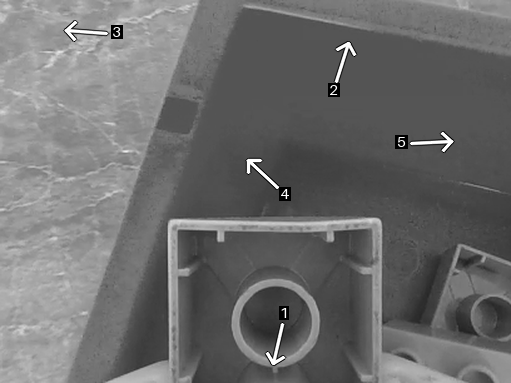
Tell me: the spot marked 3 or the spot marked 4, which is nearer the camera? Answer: the spot marked 4
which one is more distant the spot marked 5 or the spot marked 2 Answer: That's the spot marked 5.
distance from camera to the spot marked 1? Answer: Somewhere near 7.3 cm.
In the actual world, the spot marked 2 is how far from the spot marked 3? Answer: Around 13.8 cm.
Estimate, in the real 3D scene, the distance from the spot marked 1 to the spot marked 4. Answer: Looks like 7.5 cm.
